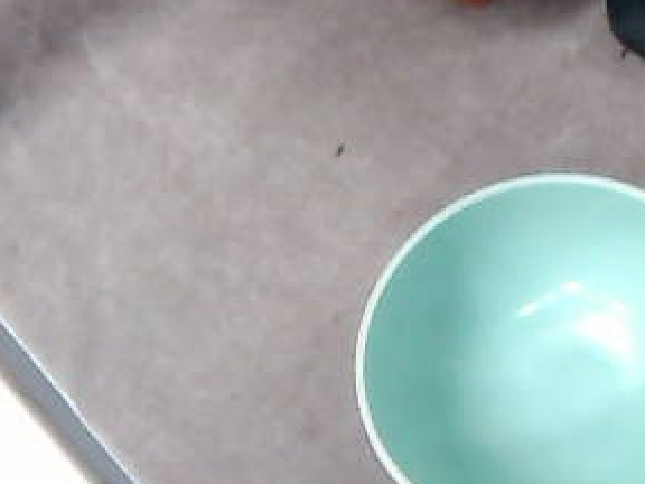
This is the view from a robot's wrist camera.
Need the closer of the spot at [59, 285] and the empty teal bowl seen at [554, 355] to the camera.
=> the empty teal bowl seen at [554, 355]
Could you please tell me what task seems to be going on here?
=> Unclear; no action is visible
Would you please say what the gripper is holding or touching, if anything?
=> Nothing can be clearly seen being held or touched by the gripper.
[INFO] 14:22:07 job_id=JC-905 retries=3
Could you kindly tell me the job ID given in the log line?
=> JC-905
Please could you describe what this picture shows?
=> An empty teal bowl with a white rim sits on a mottled grey surface, with parts of a dark object and a reddish-orange object at the top edge.
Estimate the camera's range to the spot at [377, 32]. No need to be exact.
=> 453 millimeters
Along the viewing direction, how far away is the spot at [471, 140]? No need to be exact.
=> 411 millimeters
